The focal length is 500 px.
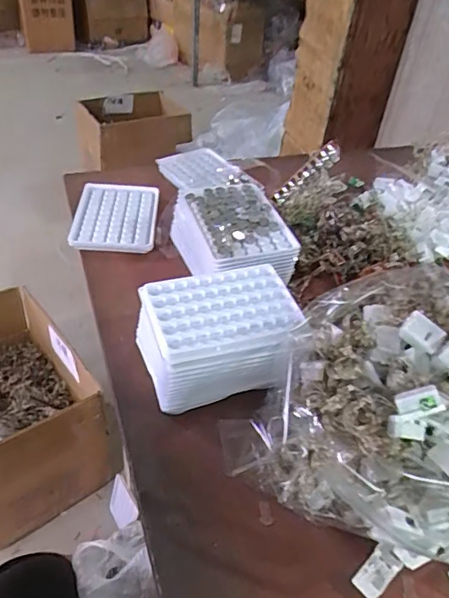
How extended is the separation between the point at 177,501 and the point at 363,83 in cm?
127.3

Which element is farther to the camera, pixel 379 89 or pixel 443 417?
pixel 379 89

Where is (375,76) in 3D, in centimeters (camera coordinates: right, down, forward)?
(39.7, -58.4, 132.0)

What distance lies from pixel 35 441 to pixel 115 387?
53.6cm

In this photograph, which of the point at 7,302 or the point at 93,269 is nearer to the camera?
the point at 93,269

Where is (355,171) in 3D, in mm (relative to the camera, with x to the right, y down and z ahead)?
(192, -188, 738)

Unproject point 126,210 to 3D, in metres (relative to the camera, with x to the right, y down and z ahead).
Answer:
(-0.122, -0.110, 0.622)

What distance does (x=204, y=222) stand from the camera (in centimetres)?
53.4

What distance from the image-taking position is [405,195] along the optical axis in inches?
27.73

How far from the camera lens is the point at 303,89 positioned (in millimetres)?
1522

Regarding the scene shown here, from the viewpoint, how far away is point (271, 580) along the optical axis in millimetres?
339

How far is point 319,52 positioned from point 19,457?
1253 mm

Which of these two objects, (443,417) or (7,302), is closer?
(443,417)

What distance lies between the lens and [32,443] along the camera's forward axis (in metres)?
0.890

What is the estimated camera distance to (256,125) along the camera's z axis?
183.1 centimetres

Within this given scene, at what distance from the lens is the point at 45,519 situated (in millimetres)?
1007

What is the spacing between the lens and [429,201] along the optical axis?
27.45 inches

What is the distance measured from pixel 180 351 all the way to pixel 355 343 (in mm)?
132

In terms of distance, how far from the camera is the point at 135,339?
0.483 meters

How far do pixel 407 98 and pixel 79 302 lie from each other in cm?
112.7

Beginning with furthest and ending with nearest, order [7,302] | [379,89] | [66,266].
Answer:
[66,266]
[379,89]
[7,302]

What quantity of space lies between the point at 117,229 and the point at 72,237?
0.181 ft

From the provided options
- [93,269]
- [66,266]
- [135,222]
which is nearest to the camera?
[93,269]
